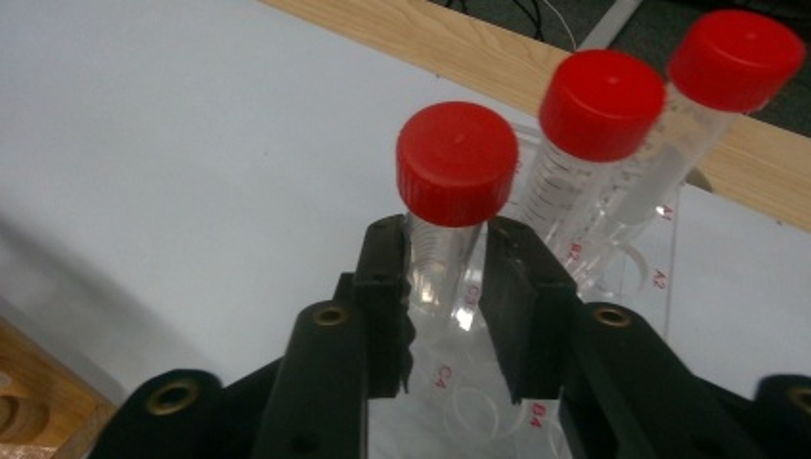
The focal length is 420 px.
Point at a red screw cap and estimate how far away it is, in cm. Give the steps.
Location: (603, 100)
Edges: (575, 156), (625, 57)
Span in the image = sqrt((625 - 575)**2 + (156 - 57)**2) = 111 px
Real span ~ 2.1 cm
Depth = focal length * real span / span in the image = 420 * 2.1 / 111 = 7.9 cm
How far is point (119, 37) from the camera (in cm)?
29.2
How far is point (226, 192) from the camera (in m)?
0.223
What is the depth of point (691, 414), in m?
0.049
